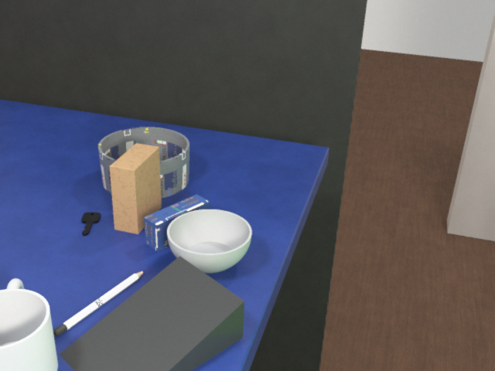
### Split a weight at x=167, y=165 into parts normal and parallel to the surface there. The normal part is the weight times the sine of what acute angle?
Approx. 1°.

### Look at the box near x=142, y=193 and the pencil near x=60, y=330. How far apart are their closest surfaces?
Approx. 74 mm.

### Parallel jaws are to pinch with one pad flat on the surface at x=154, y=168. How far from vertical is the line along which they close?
Approx. 90°.

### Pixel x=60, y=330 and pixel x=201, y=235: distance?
Approx. 187 mm.

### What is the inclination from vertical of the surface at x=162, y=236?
Approx. 0°.

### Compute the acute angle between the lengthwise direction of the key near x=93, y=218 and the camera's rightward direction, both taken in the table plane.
Approx. 89°.

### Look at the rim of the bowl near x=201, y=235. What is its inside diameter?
Approx. 83 mm.

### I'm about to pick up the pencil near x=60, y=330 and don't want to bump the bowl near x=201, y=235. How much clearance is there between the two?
Approx. 34 mm.

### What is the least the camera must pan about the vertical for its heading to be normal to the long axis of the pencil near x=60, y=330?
Approx. 56°.

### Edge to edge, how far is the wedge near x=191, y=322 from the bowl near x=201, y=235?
Approx. 13 mm.

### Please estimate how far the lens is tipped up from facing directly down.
Approx. 62°.

